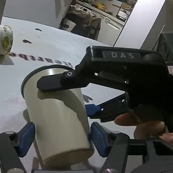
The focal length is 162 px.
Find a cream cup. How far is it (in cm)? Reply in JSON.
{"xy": [61, 114], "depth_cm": 14.7}
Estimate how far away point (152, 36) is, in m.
1.761
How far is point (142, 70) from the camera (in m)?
0.137
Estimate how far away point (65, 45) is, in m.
0.564
